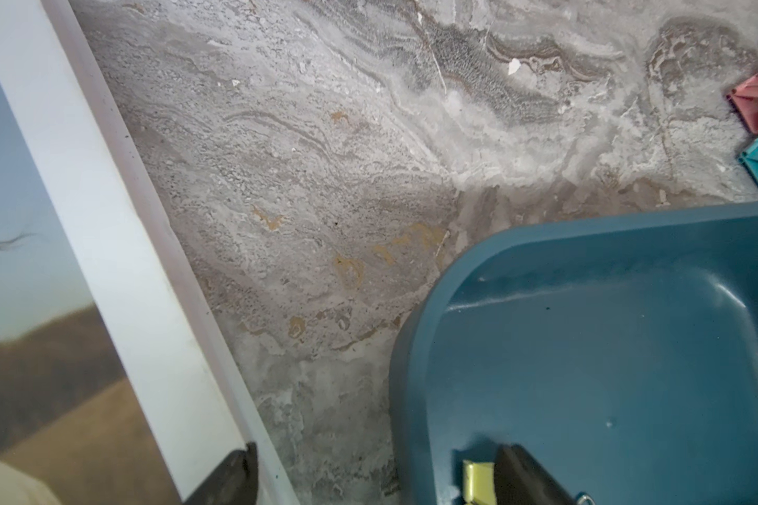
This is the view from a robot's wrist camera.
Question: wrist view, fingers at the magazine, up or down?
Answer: up

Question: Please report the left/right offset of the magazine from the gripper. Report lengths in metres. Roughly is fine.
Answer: 0.08 to the left

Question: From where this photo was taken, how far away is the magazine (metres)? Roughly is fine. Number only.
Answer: 0.09

